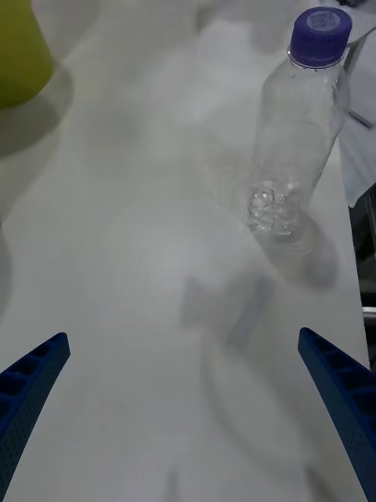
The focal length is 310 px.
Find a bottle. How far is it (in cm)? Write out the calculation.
Pixel: (301, 110)
Edge pixels: (259, 114), (341, 126)
Apparent span = sqrt((341 - 259)**2 + (126 - 114)**2) = 83 px
Physical span ~ 5.6 cm
Distance from the camera = focal length * physical span / apparent span = 310 * 5.6 / 83 = 20.9 cm
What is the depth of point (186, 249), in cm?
35.0
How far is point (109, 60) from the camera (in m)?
0.496
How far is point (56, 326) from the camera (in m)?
0.330
